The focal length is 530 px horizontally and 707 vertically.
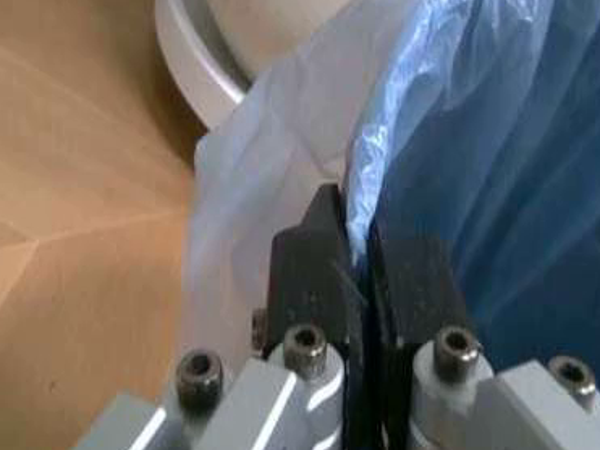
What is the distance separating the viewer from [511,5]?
0.160 metres

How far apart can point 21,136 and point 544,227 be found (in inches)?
19.01

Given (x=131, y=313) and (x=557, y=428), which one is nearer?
(x=557, y=428)

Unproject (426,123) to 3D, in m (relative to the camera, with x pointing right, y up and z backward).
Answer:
(0.043, 0.026, -0.177)

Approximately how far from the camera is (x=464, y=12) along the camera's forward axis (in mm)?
153

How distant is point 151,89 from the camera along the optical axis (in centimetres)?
61.1

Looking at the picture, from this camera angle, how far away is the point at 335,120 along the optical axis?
0.146 metres

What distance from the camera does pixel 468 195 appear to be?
20.8cm

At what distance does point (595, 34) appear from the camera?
0.600 ft

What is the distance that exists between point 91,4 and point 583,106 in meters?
0.599

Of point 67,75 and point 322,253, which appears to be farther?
point 67,75

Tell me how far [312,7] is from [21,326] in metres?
0.308

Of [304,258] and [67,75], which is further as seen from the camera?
[67,75]

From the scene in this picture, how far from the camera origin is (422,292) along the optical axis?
9.9 centimetres

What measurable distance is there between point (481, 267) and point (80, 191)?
1.324 ft

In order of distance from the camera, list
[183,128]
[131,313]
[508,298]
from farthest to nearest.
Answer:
[183,128]
[131,313]
[508,298]

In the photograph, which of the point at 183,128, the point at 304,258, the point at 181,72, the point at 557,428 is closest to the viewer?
the point at 557,428

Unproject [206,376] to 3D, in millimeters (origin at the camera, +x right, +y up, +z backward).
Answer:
(-17, -20, -93)

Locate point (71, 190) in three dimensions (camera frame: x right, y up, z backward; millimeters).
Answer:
(-221, 26, -507)

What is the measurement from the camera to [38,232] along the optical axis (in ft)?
1.552

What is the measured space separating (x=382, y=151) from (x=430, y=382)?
1.86 inches

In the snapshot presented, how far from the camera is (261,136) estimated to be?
0.548 ft

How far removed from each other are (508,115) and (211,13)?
1.353 feet
